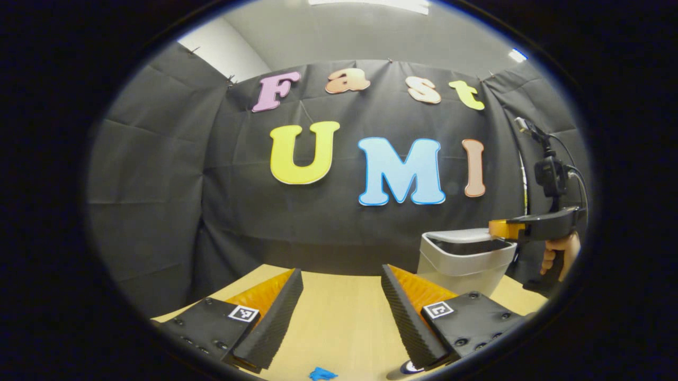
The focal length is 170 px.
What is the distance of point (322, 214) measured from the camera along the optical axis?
0.504 meters

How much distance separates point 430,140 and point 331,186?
0.355 metres

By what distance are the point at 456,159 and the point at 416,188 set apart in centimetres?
18.4

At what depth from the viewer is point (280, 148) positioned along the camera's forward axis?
0.521 meters

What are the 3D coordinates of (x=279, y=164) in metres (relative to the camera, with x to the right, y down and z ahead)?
(-0.192, -0.109, 0.518)

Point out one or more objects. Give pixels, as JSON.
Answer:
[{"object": "wooden table", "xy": [339, 317]}, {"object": "small blue scrap", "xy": [322, 374]}, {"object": "white desktop bin", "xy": [466, 264]}]

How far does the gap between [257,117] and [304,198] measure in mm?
441

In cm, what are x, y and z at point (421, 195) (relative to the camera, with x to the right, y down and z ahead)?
(24.2, 0.4, 45.5)

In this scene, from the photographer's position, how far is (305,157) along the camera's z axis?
52.0cm

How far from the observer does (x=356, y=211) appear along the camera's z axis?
19.33 inches

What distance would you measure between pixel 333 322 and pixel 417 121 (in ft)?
2.139

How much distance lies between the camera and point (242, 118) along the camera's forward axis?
1.925ft

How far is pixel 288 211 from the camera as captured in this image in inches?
20.42

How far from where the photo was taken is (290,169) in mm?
514

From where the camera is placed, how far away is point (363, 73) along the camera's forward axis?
19.63 inches
